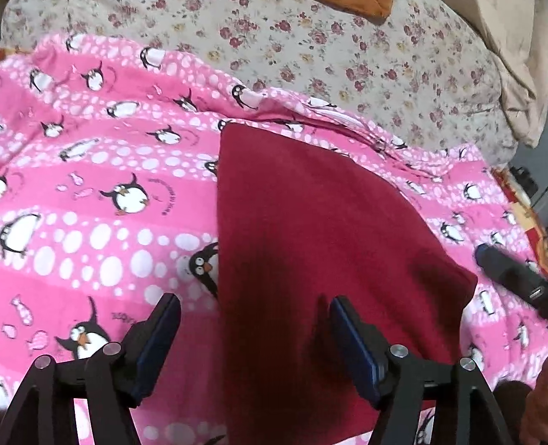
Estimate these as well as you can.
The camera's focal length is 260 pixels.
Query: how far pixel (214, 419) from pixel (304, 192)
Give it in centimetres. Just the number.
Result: 17.3
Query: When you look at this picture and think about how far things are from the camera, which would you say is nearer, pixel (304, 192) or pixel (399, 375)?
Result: pixel (399, 375)
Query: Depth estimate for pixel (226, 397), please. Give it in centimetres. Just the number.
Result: 10.2
